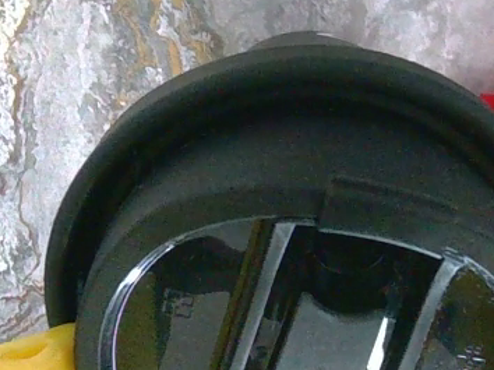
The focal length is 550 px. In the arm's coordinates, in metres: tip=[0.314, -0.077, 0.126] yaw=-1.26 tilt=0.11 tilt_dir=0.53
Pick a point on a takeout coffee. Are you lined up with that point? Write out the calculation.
Takeout coffee: pixel (307, 224)
Going straight down, the gripper lands at: (315, 348)
Gap right in the picture ≈ 0.000 m
Gap up in the picture ≈ 0.030 m
Picture right, in the arm's axes = (cos(yaw), sin(yaw)) = (cos(-1.26), sin(-1.26)) = (0.306, -0.952)
Picture up, in the arm's axes = (-sin(yaw), cos(yaw)) = (0.952, 0.306)
Move = gap right × picture right + gap up × picture up = 0.000 × (0.306, -0.952) + 0.030 × (0.952, 0.306) = (0.029, 0.009) m
Goal = tip + move = (0.314, -0.077) + (0.029, 0.009) = (0.343, -0.068) m
Length of the move = √(0.029² + 0.009²) = 0.030 m
Lined up (within 0.02 m)? 0.030 ≥ 0.02, so no
